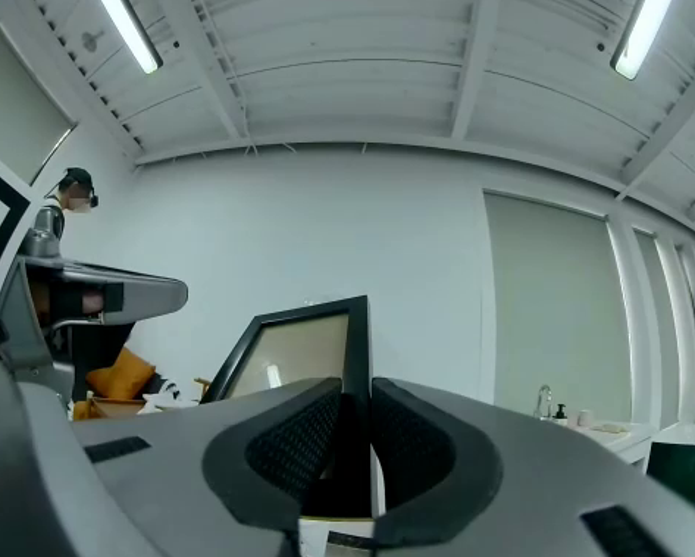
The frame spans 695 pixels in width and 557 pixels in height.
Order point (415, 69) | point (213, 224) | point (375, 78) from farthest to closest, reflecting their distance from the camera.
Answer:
point (213, 224)
point (375, 78)
point (415, 69)

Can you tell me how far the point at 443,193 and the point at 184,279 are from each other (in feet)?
6.849

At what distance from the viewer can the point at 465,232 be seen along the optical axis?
1373 mm

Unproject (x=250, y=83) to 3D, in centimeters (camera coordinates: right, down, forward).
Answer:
(-85.5, -167.9, 147.1)

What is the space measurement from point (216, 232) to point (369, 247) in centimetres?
124.2

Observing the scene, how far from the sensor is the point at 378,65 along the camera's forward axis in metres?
1.232

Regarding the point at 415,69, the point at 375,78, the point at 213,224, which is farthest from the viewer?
the point at 213,224

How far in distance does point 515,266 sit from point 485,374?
31.06 inches

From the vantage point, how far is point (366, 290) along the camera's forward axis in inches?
51.43

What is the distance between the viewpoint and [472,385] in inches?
40.49

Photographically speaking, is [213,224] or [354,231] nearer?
[354,231]

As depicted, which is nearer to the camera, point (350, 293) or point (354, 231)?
point (350, 293)

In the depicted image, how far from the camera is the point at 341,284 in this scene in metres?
1.343

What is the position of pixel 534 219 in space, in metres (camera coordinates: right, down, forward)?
(1.523, -0.476, 1.462)

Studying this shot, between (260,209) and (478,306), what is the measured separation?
1.693 meters

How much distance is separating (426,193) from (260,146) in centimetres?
173.4

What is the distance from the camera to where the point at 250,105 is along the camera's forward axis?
167.7 centimetres

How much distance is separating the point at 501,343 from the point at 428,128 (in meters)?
1.690

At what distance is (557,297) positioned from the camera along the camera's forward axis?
1.216 meters

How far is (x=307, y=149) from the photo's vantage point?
1.904m

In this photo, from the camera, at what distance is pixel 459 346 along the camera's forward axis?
1116 mm

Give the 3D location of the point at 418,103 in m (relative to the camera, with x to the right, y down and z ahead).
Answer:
(0.551, -1.391, 1.448)
